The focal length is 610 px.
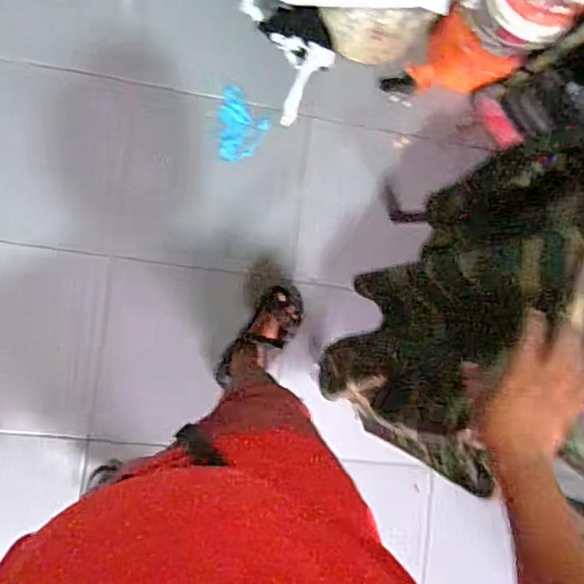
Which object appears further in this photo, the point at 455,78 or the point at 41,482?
the point at 455,78

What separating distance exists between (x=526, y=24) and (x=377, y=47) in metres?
0.342

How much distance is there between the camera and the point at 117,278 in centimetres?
134.5

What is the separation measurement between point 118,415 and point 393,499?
0.692 m

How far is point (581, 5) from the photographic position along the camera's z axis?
3.570 feet

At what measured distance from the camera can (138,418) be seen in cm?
133.1

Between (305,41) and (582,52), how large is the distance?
1.965 feet

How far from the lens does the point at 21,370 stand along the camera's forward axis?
1303 mm

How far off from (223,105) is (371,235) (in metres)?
0.467

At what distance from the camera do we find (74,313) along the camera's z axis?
1.325m

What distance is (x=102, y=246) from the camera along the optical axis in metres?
1.342

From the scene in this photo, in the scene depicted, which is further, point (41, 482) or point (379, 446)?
point (379, 446)

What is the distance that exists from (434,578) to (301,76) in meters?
1.204

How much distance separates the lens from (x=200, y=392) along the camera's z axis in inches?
53.42

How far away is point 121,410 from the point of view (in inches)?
52.20

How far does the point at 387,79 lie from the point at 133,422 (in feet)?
3.247

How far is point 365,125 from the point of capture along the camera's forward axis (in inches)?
58.73

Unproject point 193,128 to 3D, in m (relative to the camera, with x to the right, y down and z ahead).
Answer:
(-0.229, -0.381, 1.415)

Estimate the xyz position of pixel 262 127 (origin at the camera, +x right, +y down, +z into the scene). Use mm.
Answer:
(-68, -385, 1422)

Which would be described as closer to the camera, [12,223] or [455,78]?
[12,223]

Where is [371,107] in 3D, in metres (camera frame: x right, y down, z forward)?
(0.195, -0.449, 1.480)
